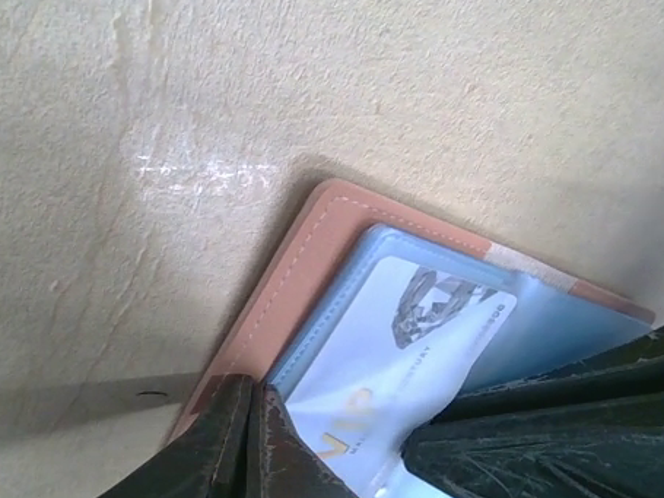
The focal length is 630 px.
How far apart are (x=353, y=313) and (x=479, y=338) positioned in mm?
46

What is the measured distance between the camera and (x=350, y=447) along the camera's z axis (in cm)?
17.0

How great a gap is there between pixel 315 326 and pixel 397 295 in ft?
0.071

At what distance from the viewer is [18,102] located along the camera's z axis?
9.8 cm

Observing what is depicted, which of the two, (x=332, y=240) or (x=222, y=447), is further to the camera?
(x=332, y=240)

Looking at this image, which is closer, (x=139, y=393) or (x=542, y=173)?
(x=139, y=393)

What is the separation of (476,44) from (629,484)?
0.112 meters

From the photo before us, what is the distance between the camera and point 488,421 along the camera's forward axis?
0.170m

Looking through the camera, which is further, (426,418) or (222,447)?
(426,418)

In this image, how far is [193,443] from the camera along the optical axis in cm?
9.9

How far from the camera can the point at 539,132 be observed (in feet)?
0.531

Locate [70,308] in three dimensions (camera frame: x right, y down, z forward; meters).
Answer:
(-0.052, 0.012, 0.119)

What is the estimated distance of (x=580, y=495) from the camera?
161 millimetres

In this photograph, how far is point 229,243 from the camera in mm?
131

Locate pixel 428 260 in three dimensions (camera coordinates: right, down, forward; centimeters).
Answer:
(2.3, 0.3, 15.2)

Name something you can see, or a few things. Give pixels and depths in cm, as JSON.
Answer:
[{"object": "printed pale card", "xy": [387, 352], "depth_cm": 15.9}]

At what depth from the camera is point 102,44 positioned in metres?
0.101

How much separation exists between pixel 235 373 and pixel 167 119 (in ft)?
0.202
